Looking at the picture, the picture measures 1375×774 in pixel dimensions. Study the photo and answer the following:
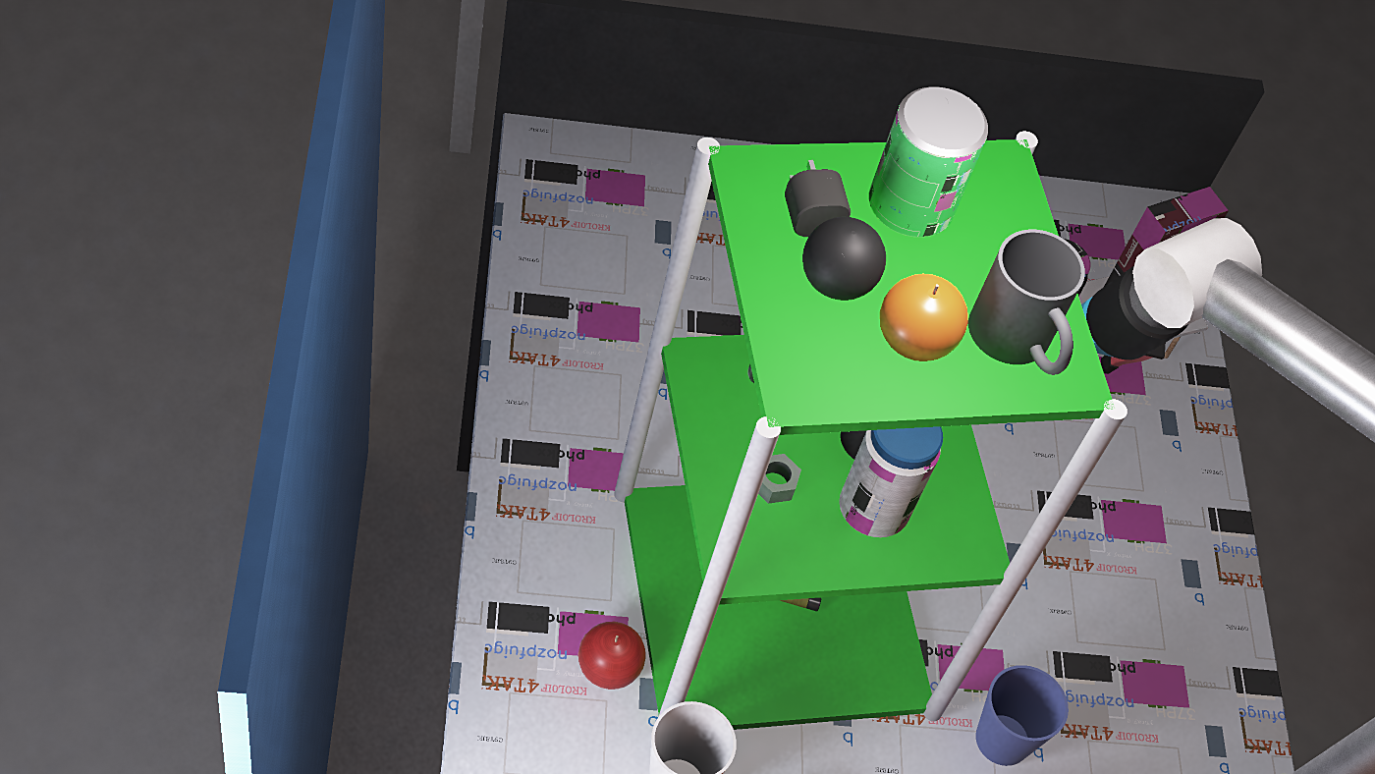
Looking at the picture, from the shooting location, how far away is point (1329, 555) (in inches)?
127.97

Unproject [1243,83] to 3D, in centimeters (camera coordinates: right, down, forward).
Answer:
(66.7, -36.3, 234.9)

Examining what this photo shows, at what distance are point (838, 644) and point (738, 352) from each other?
0.358 m

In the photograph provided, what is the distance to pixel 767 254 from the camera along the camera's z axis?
1.596m

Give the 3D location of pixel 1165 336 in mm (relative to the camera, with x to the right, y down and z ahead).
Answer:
(421, -45, 1727)

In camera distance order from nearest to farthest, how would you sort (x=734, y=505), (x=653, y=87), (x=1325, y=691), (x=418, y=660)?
(x=734, y=505), (x=653, y=87), (x=418, y=660), (x=1325, y=691)

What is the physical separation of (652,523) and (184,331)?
1.332 meters

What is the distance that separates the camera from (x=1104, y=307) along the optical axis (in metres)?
1.755

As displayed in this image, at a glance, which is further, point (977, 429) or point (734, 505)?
point (977, 429)

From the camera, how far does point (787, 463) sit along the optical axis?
1798mm

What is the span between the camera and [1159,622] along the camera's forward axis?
2133 mm

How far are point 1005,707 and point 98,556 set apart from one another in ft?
4.896

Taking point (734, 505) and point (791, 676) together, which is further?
point (791, 676)

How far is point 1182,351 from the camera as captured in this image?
2.353 metres

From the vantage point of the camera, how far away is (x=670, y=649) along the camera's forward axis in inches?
79.13

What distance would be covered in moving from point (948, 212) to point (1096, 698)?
0.692 metres

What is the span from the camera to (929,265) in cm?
161.6
